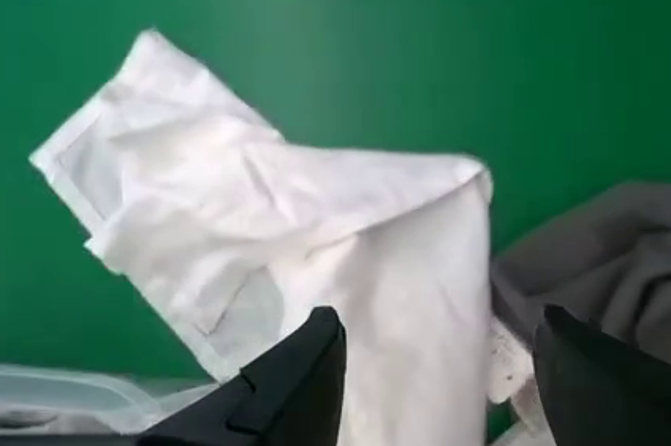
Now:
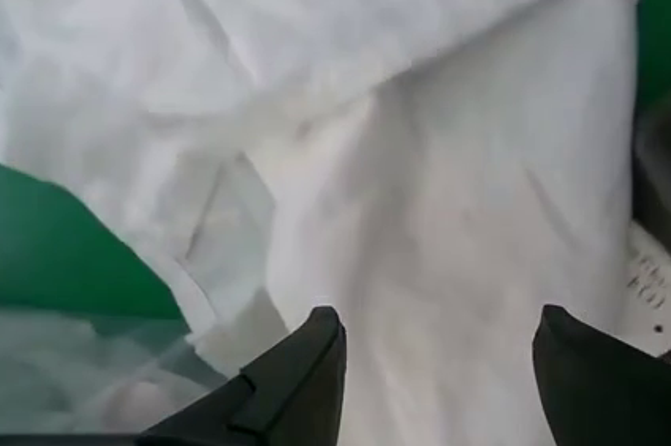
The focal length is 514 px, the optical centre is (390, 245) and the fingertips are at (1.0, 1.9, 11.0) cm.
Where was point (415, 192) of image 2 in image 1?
[376, 293]
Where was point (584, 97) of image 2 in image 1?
[464, 247]
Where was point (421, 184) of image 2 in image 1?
[379, 285]
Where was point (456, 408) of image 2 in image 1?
[393, 428]
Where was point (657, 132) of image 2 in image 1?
[499, 266]
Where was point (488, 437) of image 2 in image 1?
out of view
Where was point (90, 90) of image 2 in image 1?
[176, 220]
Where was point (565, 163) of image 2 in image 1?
[456, 280]
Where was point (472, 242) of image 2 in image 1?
[406, 324]
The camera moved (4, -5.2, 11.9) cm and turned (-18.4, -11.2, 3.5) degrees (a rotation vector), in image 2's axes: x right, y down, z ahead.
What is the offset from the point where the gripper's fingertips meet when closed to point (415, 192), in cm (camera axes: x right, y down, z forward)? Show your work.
Same point in image 1: (376, 293)
Lens distortion: small
Without the rotation = (376, 293) rotated by (18.4, 11.2, -3.5) degrees = (477, 122)
Parallax in y = 122 - 192 = -70 px
Pixels from centre = 122 - 245 = -123 px
Depth = (focal length * move down - pixels from centre * move ahead) / parallax = (514 * (-5.2) - (-123) * 11.9) / (-70) = (-2672.8 - (-1463.7)) / (-70) = -1209.1 / (-70) = 17.3 cm
Right of the camera = (x - centre x) * depth / focal length = (415 - 390) * 17.3 / 514 = 0.8 cm
Down from the camera = (y - centre y) * depth / focal length = (192 - 245) * 17.3 / 514 = -1.8 cm
From the fingertips = (right, down, depth) - fingertips = (0.8, -1.8, 17.3) - (1.0, 1.9, 11.0) = (-0.2, -3.7, 6.3) cm
Between the fingers? no
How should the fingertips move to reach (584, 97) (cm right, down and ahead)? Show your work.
Same point in image 1: (464, 247)
Lens distortion: small
Without the rotation = (464, 247) rotated by (18.4, 11.2, -3.5) degrees = (574, 63)
Parallax in y = 63 - 97 = -34 px
Pixels from centre = 63 - 245 = -182 px
Depth = (focal length * move down - pixels from centre * move ahead) / parallax = (514 * (-5.2) - (-182) * 11.9) / (-34) = (-2672.8 - (-2165.8)) / (-34) = -507 / (-34) = 14.9 cm
Right of the camera = (x - centre x) * depth / focal length = (584 - 390) * 14.9 / 514 = 5.6 cm
Down from the camera = (y - centre y) * depth / focal length = (97 - 245) * 14.9 / 514 = -4.3 cm
From the fingertips = (right, down, depth) - fingertips = (5.6, -4.3, 14.9) - (1.0, 1.9, 11.0) = (4.6, -6.2, 3.9) cm
Between the fingers? no
